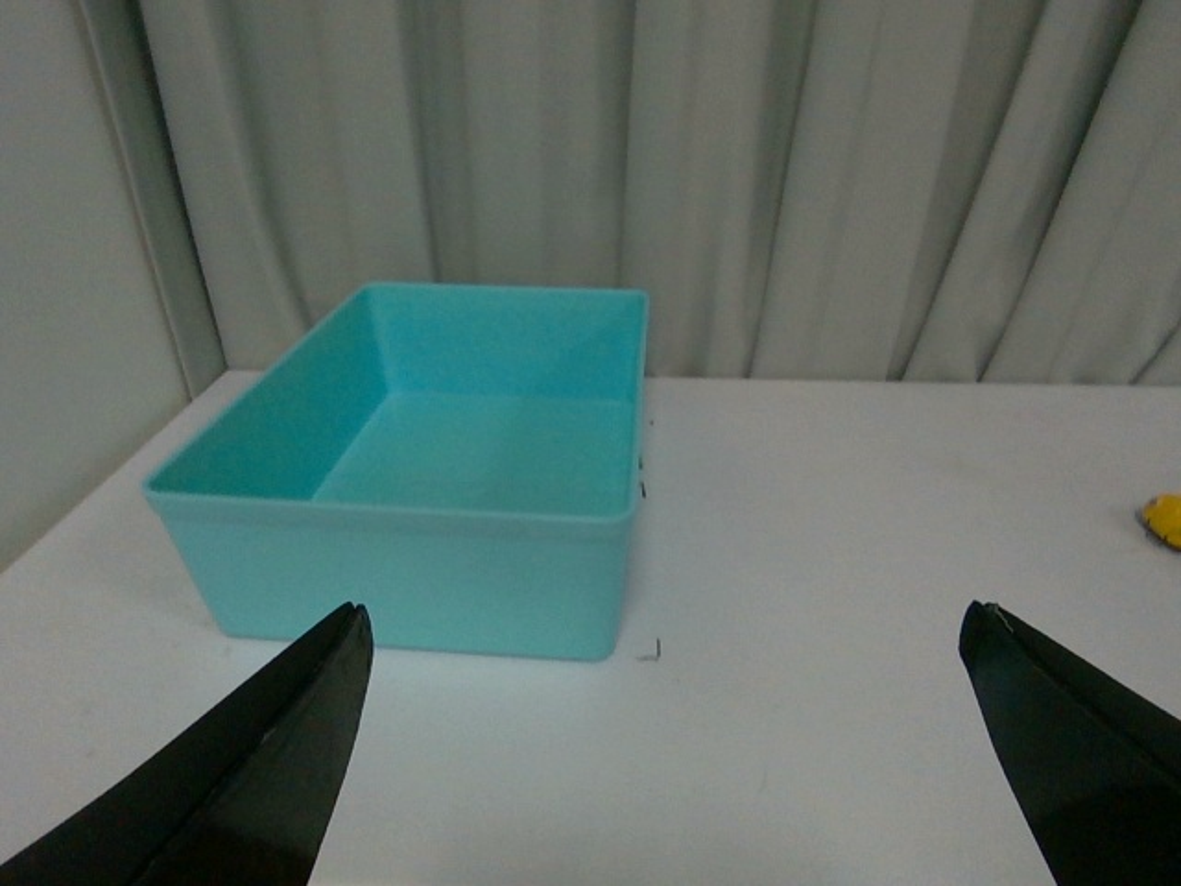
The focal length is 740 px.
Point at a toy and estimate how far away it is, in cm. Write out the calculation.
Pixel: (1163, 523)
Endpoints: (1160, 495), (1160, 541)
Size in the image = 541 - 495 = 46 px
True size ≈ 3.4 cm
Distance from the camera = focal length * true size / size in the image = 740 * 3.4 / 46 = 54.7 cm
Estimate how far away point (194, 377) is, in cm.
64.4
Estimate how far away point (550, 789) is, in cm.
35.5
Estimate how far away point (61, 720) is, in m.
0.38
